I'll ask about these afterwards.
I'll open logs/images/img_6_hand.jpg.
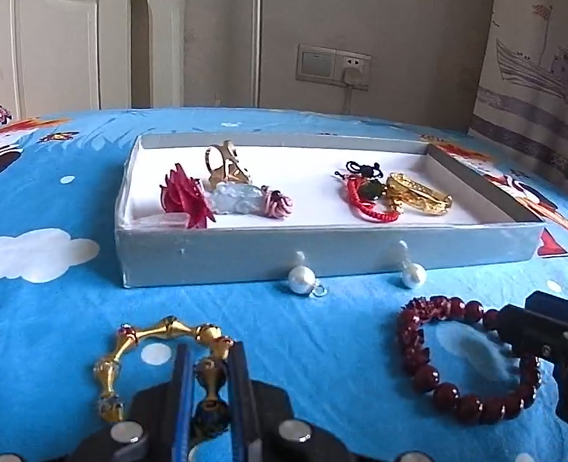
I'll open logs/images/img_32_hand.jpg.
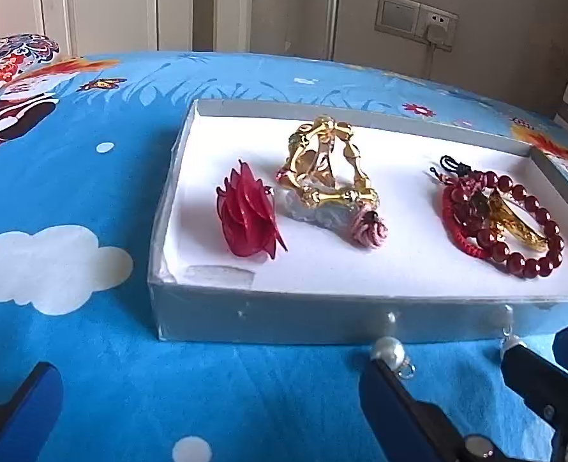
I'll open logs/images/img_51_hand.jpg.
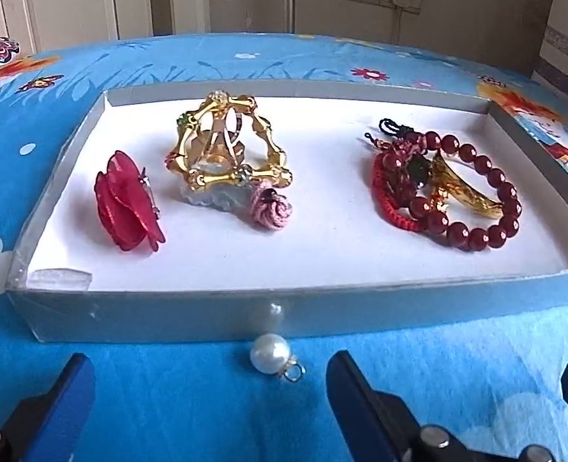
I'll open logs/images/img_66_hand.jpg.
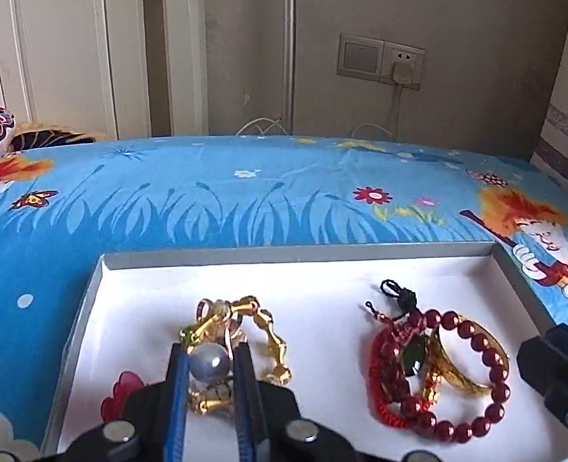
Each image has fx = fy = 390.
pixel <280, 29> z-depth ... 0.715 m
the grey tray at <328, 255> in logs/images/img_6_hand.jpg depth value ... 0.208 m
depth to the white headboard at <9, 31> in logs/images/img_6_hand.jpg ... 0.730 m
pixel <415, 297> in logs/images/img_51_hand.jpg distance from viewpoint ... 0.133 m
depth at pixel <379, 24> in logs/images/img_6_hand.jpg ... 0.837 m
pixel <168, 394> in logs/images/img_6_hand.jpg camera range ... 0.084 m
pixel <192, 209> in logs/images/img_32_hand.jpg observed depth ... 0.204 m
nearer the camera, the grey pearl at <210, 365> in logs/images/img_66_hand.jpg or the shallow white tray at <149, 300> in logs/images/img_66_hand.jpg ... The grey pearl
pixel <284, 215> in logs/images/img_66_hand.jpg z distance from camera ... 0.345 m
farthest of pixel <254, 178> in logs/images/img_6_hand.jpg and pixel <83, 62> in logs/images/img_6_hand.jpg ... Pixel <83, 62> in logs/images/img_6_hand.jpg
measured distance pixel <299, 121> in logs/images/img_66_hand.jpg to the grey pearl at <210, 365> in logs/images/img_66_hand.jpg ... 0.757 m
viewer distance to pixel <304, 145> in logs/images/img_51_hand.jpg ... 0.238 m
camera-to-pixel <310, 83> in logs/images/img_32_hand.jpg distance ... 0.411 m
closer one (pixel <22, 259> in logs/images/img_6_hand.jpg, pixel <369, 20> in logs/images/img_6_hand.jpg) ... Pixel <22, 259> in logs/images/img_6_hand.jpg
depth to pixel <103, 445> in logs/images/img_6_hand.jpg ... 0.060 m
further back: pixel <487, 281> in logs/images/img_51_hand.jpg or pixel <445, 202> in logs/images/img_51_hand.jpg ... Pixel <445, 202> in logs/images/img_51_hand.jpg
